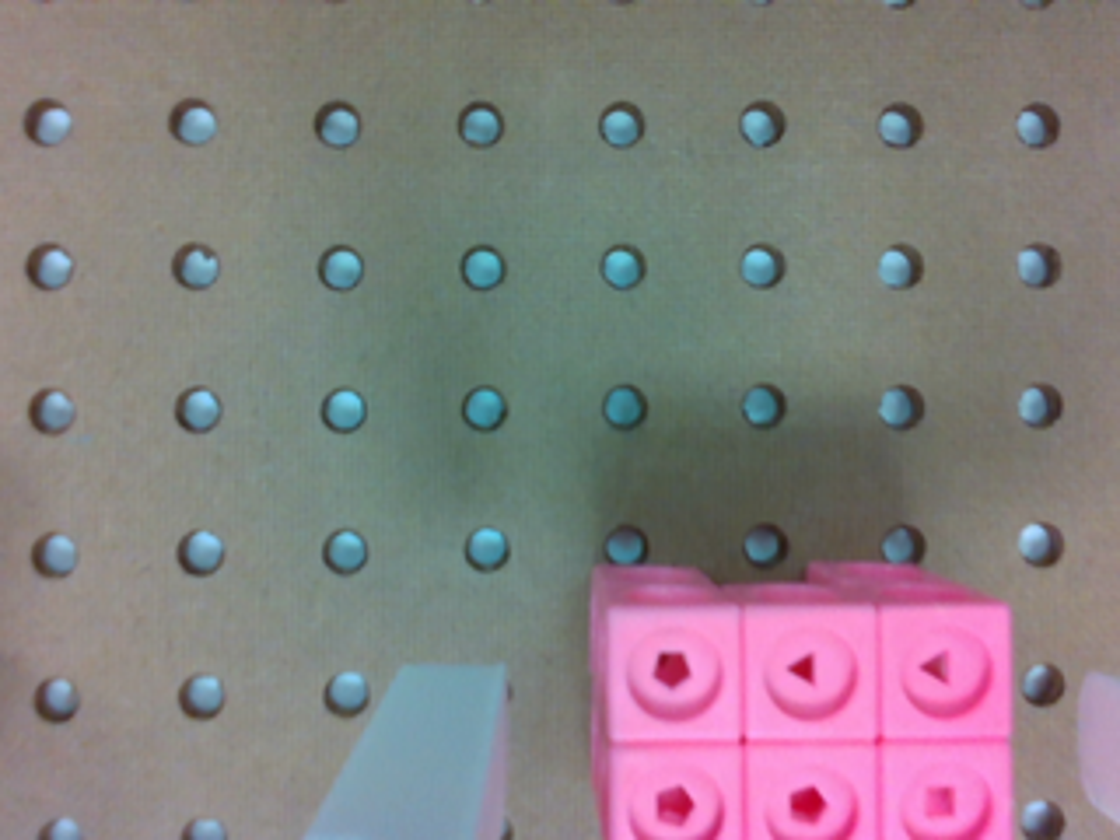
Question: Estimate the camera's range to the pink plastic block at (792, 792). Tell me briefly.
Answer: About 14.8 cm.

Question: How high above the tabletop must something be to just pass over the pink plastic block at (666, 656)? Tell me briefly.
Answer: It reaches 3.8 cm.

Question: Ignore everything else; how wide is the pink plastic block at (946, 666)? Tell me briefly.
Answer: The pink plastic block at (946, 666): about 1.7 cm.

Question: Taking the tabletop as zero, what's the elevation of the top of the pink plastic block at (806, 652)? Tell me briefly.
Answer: Its top is 3.9 cm up.

